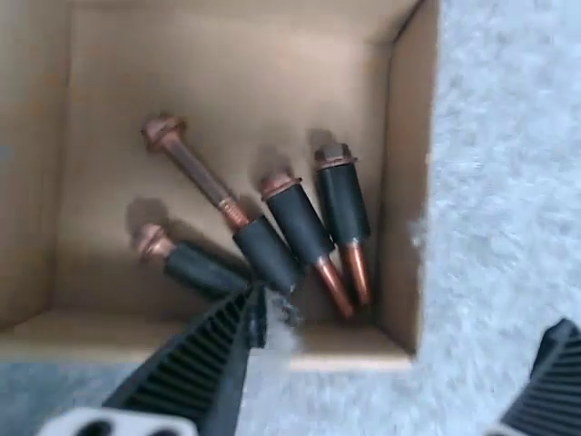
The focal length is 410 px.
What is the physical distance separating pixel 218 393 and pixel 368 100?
15.8 cm

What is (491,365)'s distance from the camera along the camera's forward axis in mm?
203

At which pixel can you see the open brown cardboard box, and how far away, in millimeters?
(408, 163), 172 millimeters

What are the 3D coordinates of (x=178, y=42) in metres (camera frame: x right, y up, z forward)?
(-0.058, 0.083, 0.193)

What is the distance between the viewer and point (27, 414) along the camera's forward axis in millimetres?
183

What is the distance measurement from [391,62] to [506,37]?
6.4 cm

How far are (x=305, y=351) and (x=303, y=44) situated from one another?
14.0cm

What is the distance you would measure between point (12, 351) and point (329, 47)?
18.0 cm

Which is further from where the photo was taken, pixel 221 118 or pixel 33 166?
pixel 221 118

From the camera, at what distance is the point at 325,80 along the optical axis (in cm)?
19.9

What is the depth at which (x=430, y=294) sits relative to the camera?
202 mm

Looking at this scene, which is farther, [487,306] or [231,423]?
[487,306]

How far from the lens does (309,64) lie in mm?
198

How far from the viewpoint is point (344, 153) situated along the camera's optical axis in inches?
7.28

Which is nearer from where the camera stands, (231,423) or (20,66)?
(231,423)

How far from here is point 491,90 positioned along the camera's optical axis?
209mm

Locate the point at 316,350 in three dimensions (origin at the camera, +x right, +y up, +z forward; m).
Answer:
(0.006, -0.049, 0.153)

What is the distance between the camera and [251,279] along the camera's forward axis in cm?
18.5
